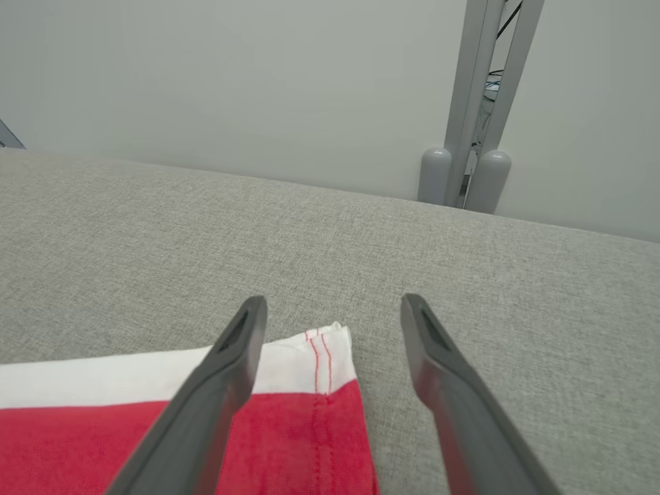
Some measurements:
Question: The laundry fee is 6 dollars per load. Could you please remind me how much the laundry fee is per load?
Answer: 6 dollars

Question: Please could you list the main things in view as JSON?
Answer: ["red and white fabric", "two gripper fingers", "grey speckled surface", "grey posts", "pale wall", "cables"]

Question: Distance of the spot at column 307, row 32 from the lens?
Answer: 39.9 cm

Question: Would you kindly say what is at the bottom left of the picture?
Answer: It is a piece of red fabric with a white band along its top edge.

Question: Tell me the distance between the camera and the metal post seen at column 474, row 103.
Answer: 40.6 cm

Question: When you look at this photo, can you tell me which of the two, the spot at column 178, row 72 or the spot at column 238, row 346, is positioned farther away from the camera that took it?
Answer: the spot at column 178, row 72

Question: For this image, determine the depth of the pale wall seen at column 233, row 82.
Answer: 46.3 cm

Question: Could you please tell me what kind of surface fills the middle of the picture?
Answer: A flat, grey, speckled surface

